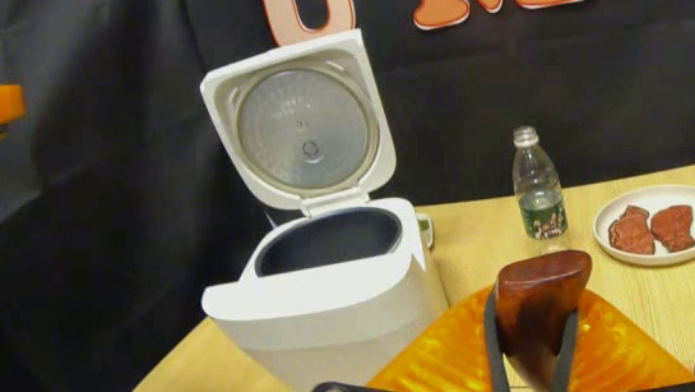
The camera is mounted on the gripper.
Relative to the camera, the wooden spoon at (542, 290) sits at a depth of 10 cm.
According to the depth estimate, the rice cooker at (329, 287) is 37 cm from the camera.
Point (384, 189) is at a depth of 101 cm.
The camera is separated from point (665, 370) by 7 cm.
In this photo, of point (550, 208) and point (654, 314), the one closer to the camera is point (654, 314).
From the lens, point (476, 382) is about 8 cm away.
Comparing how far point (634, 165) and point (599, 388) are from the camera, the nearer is point (599, 388).
